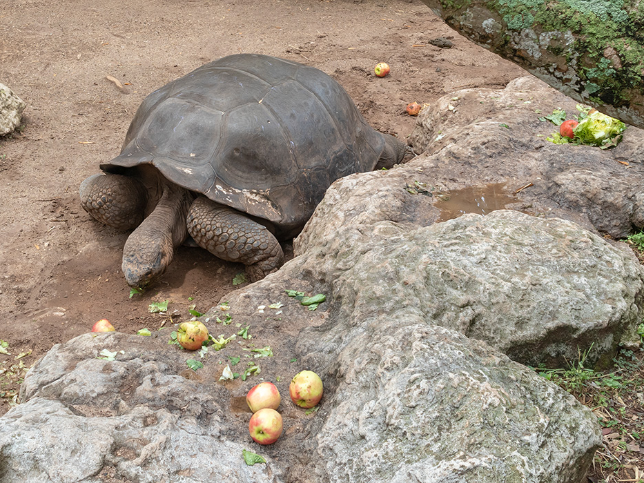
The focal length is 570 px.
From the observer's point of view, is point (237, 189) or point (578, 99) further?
point (237, 189)

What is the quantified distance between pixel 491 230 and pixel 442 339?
0.97 meters

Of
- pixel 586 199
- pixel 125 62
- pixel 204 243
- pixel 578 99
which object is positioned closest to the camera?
pixel 578 99

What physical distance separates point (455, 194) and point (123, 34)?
7.15 meters

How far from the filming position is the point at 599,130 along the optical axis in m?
4.21

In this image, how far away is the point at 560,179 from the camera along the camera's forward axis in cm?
385

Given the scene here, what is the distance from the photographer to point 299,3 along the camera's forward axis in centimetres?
1060

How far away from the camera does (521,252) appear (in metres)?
2.75

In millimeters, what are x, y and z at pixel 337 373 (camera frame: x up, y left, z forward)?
(-529, -61, 2275)

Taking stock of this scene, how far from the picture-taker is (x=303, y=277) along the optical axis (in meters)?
3.13

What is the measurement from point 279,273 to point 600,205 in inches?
85.3

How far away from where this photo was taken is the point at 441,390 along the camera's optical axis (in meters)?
1.94

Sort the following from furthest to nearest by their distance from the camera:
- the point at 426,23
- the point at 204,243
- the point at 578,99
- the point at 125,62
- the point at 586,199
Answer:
the point at 426,23
the point at 125,62
the point at 204,243
the point at 586,199
the point at 578,99

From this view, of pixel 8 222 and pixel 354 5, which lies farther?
pixel 354 5

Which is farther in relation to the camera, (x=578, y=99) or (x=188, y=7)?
(x=188, y=7)

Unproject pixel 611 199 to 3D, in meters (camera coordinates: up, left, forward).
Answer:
(0.27, -1.88, 3.68)

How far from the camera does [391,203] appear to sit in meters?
3.45

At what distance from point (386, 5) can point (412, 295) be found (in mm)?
9468

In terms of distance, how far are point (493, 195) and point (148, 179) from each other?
2.87 m

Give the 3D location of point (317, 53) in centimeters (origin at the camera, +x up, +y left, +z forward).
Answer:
(286, 7, 864)

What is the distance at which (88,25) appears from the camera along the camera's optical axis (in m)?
9.13

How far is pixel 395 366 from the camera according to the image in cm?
206

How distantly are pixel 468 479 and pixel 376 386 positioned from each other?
1.50 feet
